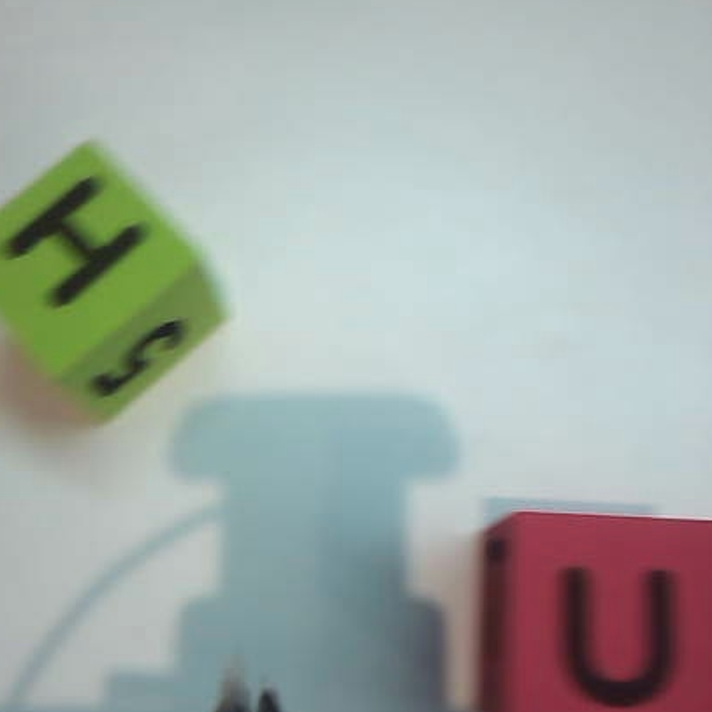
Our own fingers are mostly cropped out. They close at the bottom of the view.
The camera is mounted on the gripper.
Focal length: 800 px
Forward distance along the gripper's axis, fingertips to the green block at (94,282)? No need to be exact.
Around 14 cm.

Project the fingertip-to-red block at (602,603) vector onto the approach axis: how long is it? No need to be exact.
Around 8 cm.

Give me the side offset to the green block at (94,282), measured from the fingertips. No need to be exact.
6 cm to the left.

